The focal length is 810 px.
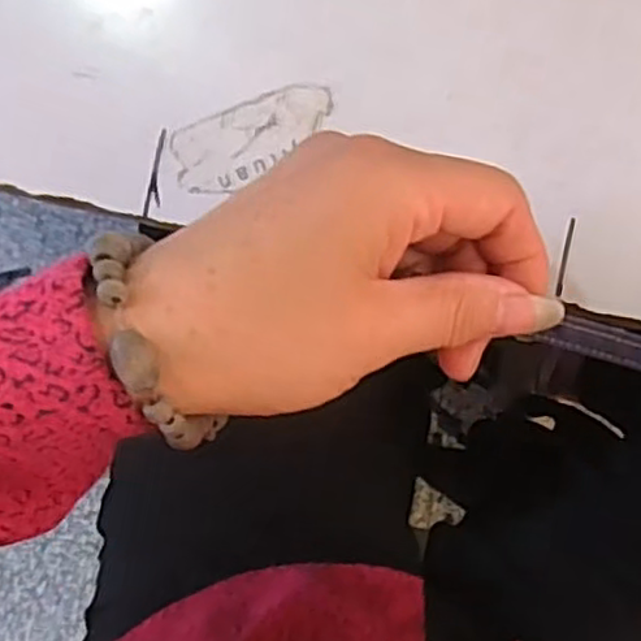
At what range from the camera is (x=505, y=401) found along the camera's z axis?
1.018 metres

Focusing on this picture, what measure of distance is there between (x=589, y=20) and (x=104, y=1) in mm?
165

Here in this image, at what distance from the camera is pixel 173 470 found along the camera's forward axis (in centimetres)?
56.7

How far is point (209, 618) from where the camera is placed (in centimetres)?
45.7

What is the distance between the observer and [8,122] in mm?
313

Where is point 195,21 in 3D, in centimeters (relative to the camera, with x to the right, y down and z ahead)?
(-4.0, -9.9, 30.4)

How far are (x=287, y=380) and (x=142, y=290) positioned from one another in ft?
0.136

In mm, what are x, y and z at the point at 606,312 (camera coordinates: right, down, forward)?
(101, -2, 277)

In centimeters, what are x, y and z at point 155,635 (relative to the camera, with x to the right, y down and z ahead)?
(-9.1, 17.7, 45.2)

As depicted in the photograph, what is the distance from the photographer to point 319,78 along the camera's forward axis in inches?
11.64

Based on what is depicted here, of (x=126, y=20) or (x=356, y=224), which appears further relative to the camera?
(x=126, y=20)

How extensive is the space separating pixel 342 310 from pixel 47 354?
7.1cm

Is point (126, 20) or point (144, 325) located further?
point (126, 20)

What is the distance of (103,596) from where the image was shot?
1.772ft

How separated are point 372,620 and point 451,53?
0.300 metres

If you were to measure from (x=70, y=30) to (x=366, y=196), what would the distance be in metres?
0.153

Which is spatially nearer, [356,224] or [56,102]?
[356,224]

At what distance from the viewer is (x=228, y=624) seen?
0.449 m

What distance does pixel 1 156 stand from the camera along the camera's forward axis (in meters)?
0.314

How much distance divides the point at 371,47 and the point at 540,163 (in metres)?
0.070

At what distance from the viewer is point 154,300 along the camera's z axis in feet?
0.683
